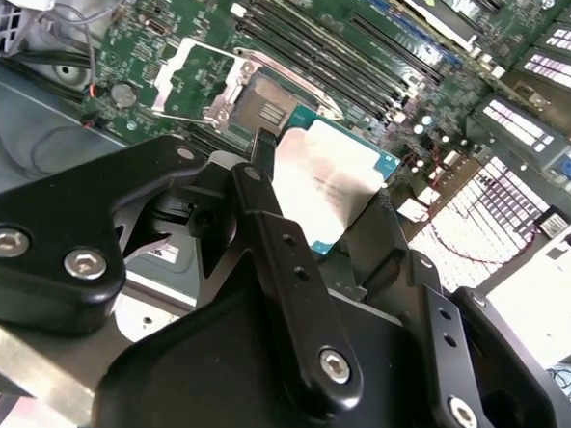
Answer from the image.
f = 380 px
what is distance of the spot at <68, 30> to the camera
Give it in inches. 12.1 inches
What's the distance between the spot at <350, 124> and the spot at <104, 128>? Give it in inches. 8.5 inches
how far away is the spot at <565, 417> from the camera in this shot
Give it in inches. 3.3 inches
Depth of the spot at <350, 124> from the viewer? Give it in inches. 13.0 inches
